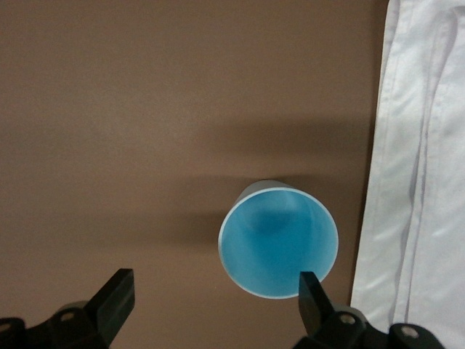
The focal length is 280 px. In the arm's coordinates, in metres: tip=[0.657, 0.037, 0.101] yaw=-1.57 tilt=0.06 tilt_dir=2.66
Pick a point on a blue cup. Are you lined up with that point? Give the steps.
Blue cup: pixel (280, 242)
Where the gripper would land: (226, 228)
Offset right in the image ≈ 0.049 m
Offset up in the image ≈ -0.009 m
Image right, in the arm's axes = (cos(yaw), sin(yaw)) = (cos(-1.57), sin(-1.57)) = (0.001, -1.000)
Image up, in the arm's axes = (-sin(yaw), cos(yaw)) = (1.000, 0.001)
Move = offset right × image right + offset up × image up = 0.049 × (0.001, -1.000) + (-0.009) × (1.000, 0.001) = (-0.009, -0.049) m
New position = tip + move = (0.657, 0.037) + (-0.009, -0.049) = (0.648, -0.012) m
Distance to move = √((-0.009)² + (-0.049)²) = 0.050 m
Lined up (within 0.02 m)? 0.050 ≥ 0.02, so no
